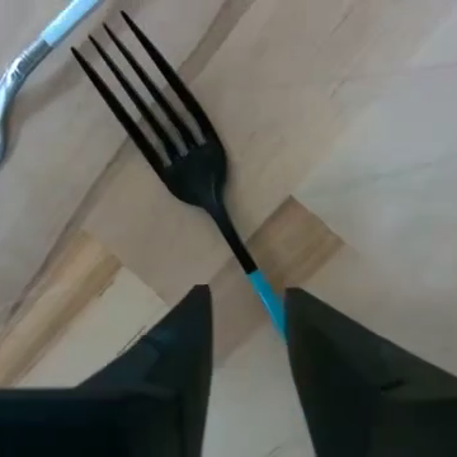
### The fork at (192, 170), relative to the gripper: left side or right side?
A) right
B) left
B)

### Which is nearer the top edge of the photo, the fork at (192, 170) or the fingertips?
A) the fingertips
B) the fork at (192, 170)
B)

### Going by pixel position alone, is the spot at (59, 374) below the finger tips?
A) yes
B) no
A)

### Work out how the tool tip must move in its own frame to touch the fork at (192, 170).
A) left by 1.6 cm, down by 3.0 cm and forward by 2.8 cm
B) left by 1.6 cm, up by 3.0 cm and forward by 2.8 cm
B)

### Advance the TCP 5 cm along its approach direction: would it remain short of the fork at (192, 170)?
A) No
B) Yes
A)

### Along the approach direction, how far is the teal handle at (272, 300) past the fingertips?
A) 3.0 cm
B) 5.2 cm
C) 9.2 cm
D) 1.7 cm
D)

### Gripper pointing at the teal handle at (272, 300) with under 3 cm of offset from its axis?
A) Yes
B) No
A)

